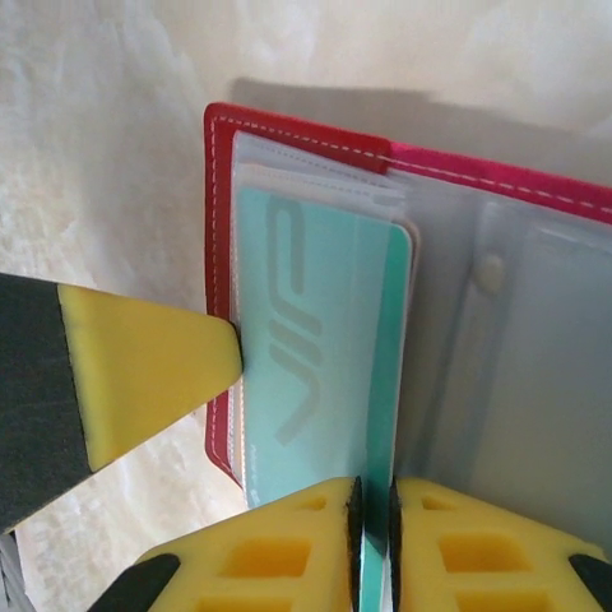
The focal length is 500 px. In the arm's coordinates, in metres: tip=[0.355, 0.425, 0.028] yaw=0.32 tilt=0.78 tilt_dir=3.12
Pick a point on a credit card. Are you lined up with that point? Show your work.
Credit card: at (327, 332)
Spot straight below the gripper: (378, 499)
Error right in the picture ≈ -0.016 m
Error up in the picture ≈ 0.029 m
Picture right, in the arm's axes = (cos(yaw), sin(yaw)) = (cos(0.32), sin(0.32)) = (0.949, 0.315)
Picture up, in the arm's axes = (-sin(yaw), cos(yaw)) = (-0.315, 0.949)
Move = error right · picture right + error up · picture up = -0.016 · (0.949, 0.315) + 0.029 · (-0.315, 0.949) = (-0.024, 0.022) m
Target = tip + move = (0.355, 0.425) + (-0.024, 0.022) = (0.331, 0.447) m
Length of the move = √((-0.024)² + 0.022²) = 0.033 m
Lined up (within 0.02 m)? 0.033 ≥ 0.02, so no
